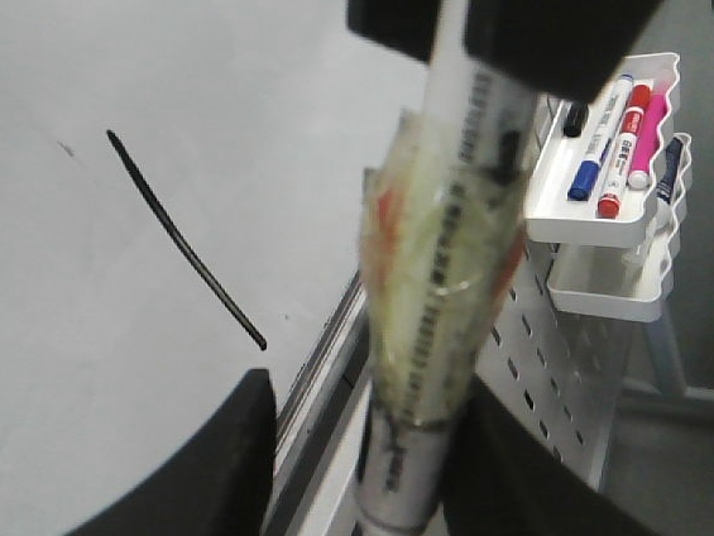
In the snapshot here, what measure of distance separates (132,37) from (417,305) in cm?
15.2

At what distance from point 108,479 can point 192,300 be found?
60 millimetres

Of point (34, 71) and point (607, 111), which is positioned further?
point (607, 111)

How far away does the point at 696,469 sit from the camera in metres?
0.94

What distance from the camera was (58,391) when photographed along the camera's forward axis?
17.8cm

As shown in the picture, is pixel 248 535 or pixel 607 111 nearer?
pixel 248 535

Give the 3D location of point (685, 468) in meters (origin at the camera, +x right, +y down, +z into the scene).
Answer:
(0.485, 0.295, 0.943)

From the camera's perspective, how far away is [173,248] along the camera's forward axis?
20.7 cm

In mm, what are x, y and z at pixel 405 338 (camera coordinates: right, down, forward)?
(7, 10, 89)

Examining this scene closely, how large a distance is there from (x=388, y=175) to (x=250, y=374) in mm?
44

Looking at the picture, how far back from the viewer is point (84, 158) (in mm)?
181

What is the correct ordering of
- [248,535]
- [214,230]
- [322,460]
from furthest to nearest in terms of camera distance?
1. [322,460]
2. [214,230]
3. [248,535]

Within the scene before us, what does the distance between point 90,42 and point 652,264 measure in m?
0.45

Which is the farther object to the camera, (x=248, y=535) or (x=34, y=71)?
(x=34, y=71)

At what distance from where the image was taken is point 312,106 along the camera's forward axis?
0.852 feet

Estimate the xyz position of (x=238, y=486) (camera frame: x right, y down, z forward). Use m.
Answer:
(-0.016, 0.029, 0.085)

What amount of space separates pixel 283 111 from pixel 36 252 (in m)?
0.11

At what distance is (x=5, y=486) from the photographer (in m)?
0.17

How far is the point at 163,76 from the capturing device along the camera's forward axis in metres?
0.20

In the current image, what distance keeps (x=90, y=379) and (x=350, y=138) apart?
0.499 ft

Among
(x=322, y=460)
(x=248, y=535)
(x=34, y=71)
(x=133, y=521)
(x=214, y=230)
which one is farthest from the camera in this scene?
(x=322, y=460)

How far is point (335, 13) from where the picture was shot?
0.27 meters

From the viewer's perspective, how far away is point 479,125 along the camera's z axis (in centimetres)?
7.5
